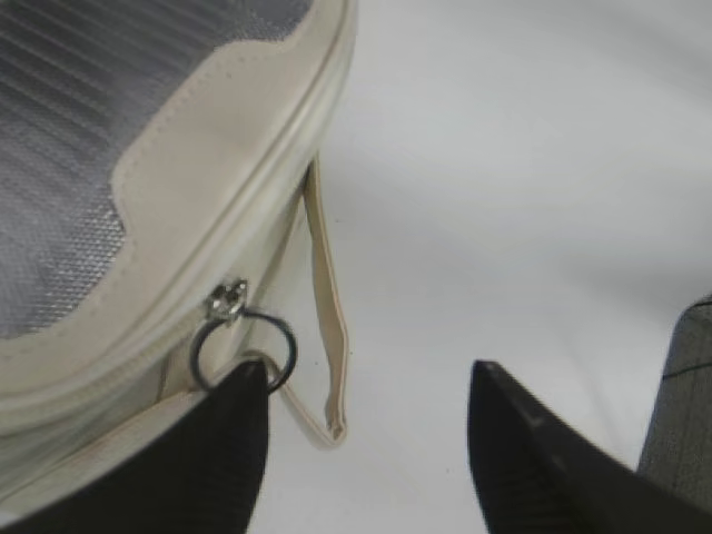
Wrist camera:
Query: Need to know how much deeper point (422, 231) is than point (214, 404).
A) 26.5 centimeters
B) 12.0 centimeters
C) 17.8 centimeters
Result: C) 17.8 centimeters
Query: Which of point (492, 76) and point (240, 470) is at the front, depth-wise?
A) point (240, 470)
B) point (492, 76)
Result: A) point (240, 470)
Query: Which of point (590, 58) and point (556, 310) is at the front, depth-wise?
A) point (556, 310)
B) point (590, 58)
Result: A) point (556, 310)
